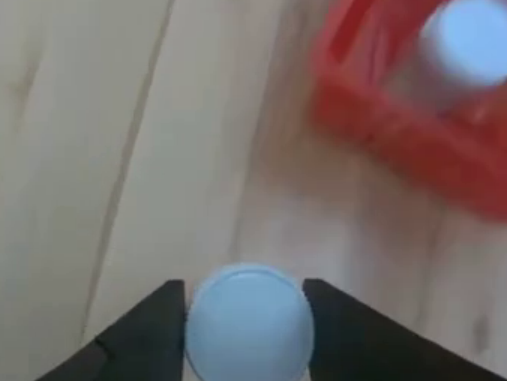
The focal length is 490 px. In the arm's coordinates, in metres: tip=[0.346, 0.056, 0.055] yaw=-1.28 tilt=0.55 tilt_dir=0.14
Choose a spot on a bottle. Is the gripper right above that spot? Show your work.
Bottle: at (249, 333)
Spot straight below the gripper: (244, 296)
Error right in the image ≈ -0.002 m
Error up in the image ≈ -0.007 m
Image right, in the arm's axes = (cos(yaw), sin(yaw)) = (cos(-1.28), sin(-1.28)) = (0.287, -0.958)
Image up, in the arm's axes = (-sin(yaw), cos(yaw)) = (0.958, 0.287)
Move = error right × image right + error up × image up = -0.002 × (0.287, -0.958) + (-0.007) × (0.958, 0.287) = (-0.007, 0.000) m
Goal = tip + move = (0.346, 0.056) + (-0.007, 0.000) = (0.339, 0.056) m
Distance to move = √((-0.007)² + 0.000²) = 0.007 m
Lined up (within 0.02 m)? 0.007 < 0.02, so yes
